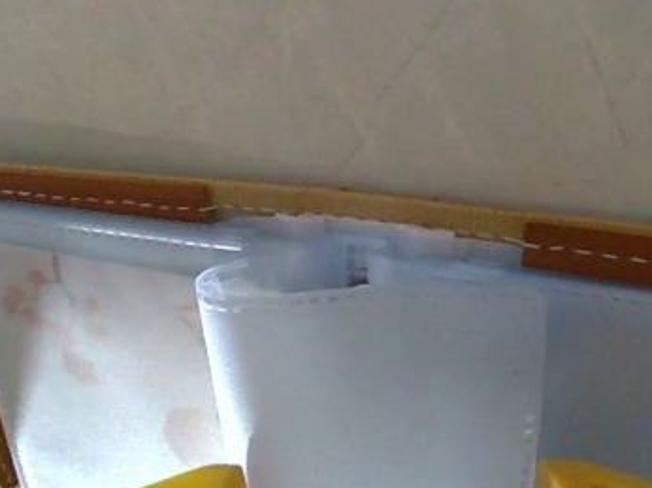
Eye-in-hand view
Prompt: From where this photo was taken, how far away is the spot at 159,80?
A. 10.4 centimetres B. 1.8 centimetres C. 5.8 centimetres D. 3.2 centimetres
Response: A.

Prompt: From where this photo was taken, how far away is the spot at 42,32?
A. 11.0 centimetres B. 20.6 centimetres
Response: A.

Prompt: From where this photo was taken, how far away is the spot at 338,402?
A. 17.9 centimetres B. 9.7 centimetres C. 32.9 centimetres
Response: B.

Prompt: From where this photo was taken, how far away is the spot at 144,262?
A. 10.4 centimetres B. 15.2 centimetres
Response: A.

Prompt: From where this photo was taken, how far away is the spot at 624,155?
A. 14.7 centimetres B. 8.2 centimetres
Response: B.

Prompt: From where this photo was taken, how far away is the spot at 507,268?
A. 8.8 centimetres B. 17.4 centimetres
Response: A.

